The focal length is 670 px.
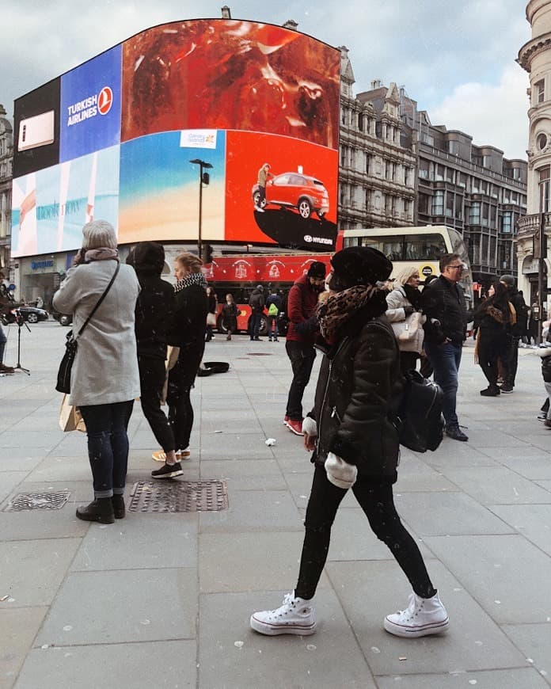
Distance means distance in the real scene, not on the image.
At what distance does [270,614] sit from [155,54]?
1832 inches

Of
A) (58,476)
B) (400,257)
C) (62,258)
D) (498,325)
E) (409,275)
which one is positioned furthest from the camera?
(62,258)

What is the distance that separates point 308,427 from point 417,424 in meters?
0.47

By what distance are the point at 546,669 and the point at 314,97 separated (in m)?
46.1

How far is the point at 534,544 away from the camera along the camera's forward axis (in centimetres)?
385

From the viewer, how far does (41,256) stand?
188ft

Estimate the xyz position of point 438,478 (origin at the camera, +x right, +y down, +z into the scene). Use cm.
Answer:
(129, 106, 529)

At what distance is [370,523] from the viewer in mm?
2824

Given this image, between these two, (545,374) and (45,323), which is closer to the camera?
(545,374)

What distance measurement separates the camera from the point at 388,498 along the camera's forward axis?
2795 millimetres

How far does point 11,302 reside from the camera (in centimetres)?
1166

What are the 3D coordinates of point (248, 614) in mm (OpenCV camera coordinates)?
(-121, 1192, 2957)

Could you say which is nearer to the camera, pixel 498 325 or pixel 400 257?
pixel 498 325

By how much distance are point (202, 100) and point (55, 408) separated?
3748cm

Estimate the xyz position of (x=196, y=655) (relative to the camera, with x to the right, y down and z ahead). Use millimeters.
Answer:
(-306, 1206, 2596)

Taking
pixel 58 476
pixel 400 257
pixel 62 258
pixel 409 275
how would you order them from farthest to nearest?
pixel 62 258
pixel 400 257
pixel 409 275
pixel 58 476

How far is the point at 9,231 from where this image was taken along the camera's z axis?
73875 millimetres

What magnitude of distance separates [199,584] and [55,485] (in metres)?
2.14

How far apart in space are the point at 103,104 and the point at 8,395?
43554 mm

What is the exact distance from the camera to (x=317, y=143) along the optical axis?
147ft

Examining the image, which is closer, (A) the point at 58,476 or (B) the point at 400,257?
(A) the point at 58,476

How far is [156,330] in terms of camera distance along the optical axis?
4.91 meters

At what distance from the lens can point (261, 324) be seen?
91.6 feet
